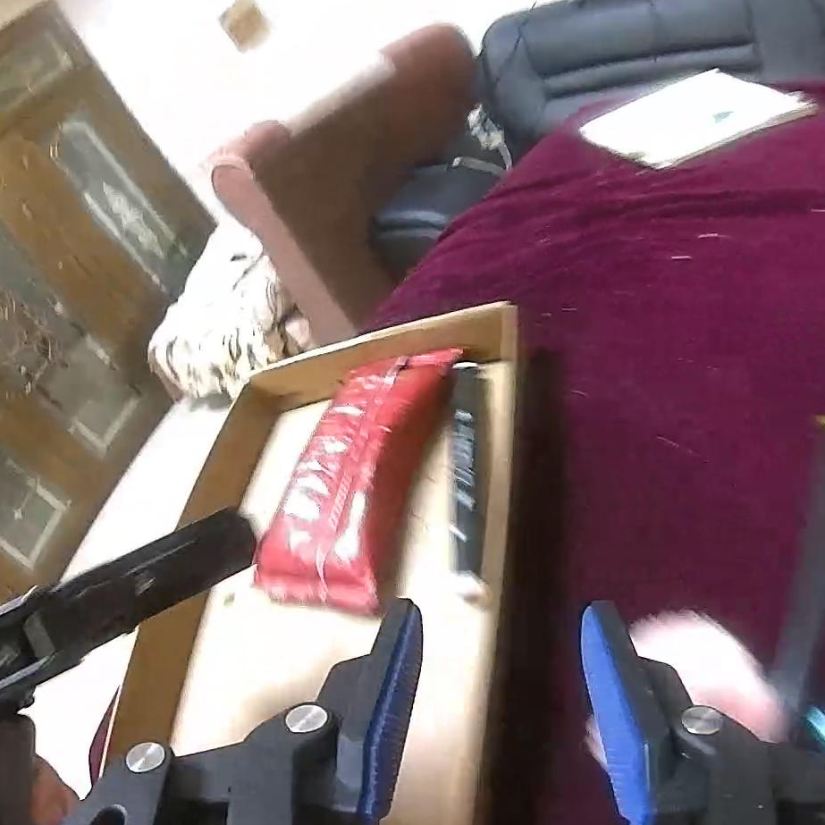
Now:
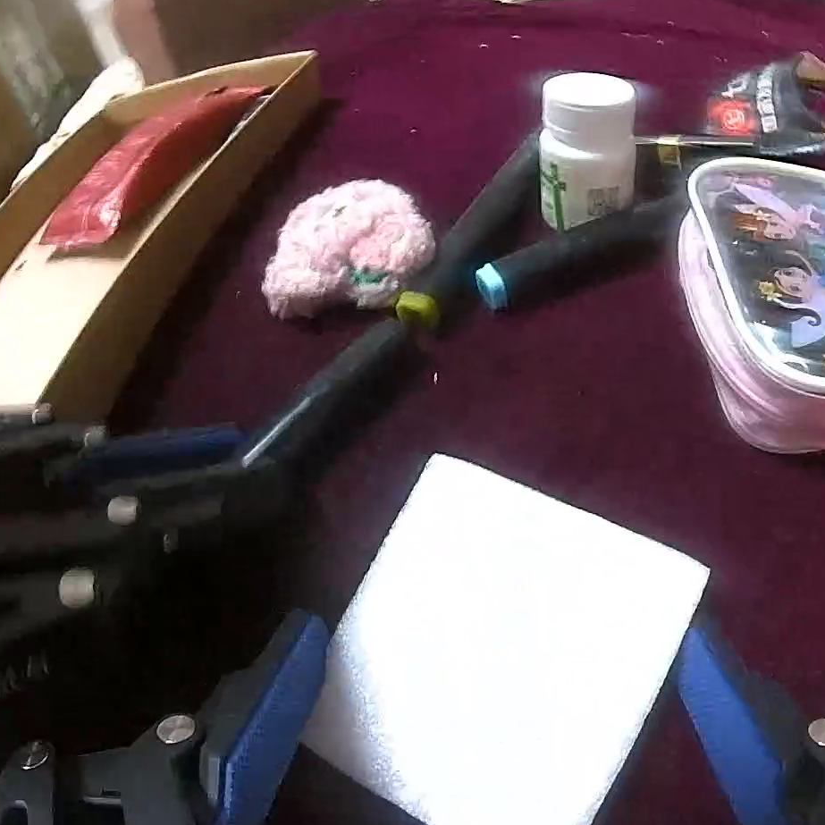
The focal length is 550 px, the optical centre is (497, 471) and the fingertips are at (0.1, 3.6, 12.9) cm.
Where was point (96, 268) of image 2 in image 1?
[353, 623]
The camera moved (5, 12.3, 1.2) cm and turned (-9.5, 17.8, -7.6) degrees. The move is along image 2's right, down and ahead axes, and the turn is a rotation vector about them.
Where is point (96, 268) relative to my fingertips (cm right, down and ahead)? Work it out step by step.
In image 1: (353, 623)
Lens distortion: too large to triangulate
Depth: about 20.9 cm
Right of the camera: about -20.4 cm
Down from the camera: about -10.3 cm
Offset = (right, down, depth) - fingertips = (-20.4, -10.3, 20.9) - (0.1, 3.6, 12.9) = (-20.5, -13.9, 8.0) cm
Between the fingers? no
